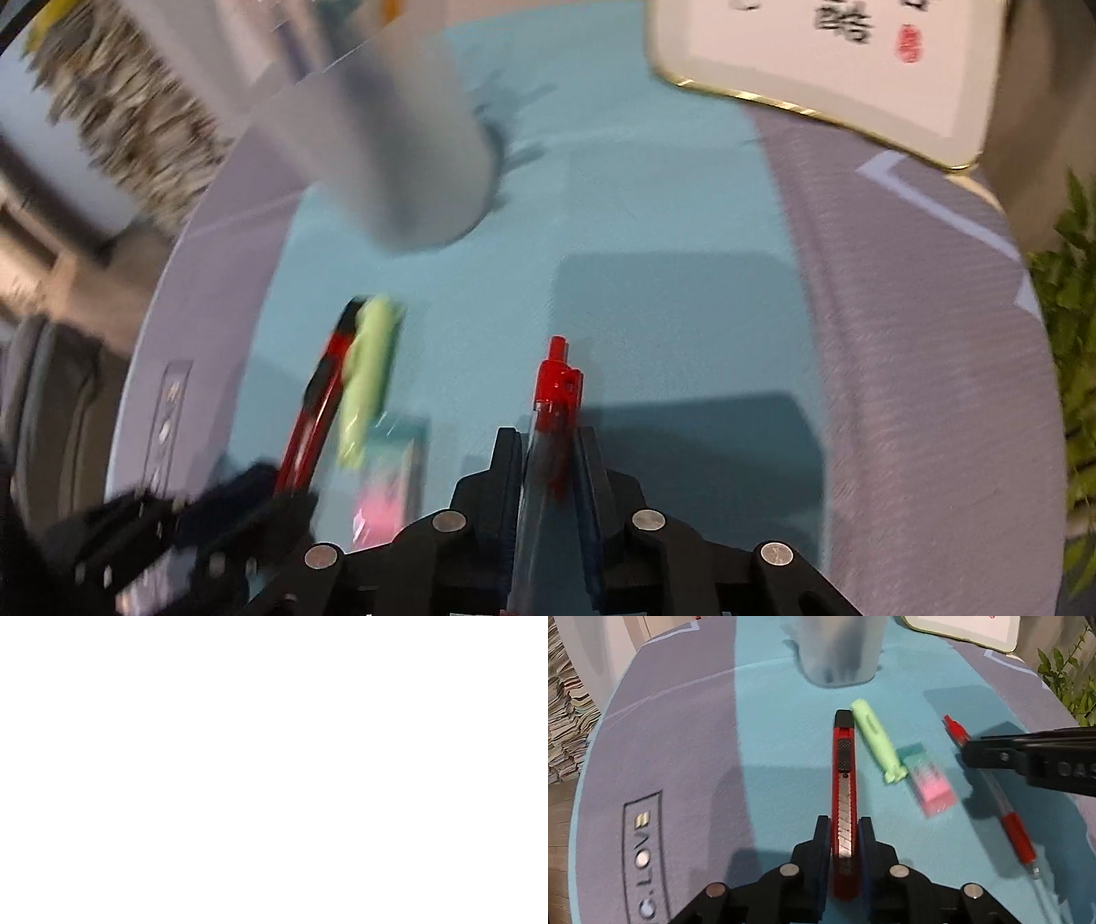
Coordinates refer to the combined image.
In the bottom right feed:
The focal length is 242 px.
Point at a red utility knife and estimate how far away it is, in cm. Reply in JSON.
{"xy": [844, 782], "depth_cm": 13.7}
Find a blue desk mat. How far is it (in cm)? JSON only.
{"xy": [688, 742], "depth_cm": 15.0}
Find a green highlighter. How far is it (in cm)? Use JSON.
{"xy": [878, 746], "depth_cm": 15.0}
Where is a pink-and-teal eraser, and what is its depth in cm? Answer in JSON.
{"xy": [929, 782], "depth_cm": 13.7}
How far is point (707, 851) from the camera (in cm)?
11.2
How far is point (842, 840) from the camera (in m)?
0.118
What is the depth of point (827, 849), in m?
0.097
